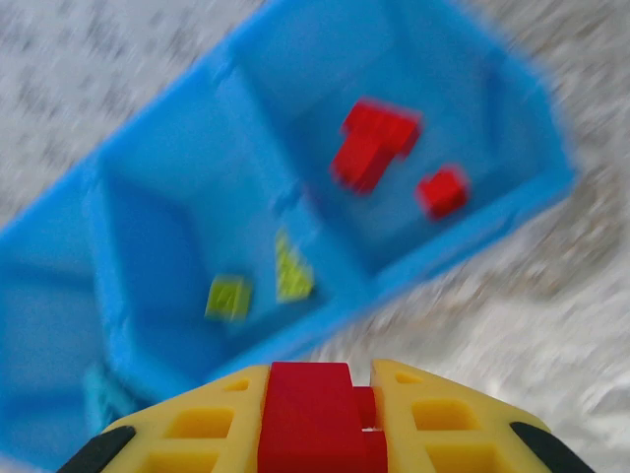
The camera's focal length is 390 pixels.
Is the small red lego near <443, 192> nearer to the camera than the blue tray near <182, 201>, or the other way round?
The small red lego is closest.
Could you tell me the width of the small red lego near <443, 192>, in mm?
Maybe 35 millimeters.
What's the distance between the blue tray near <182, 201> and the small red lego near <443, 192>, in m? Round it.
About 0.28 meters.
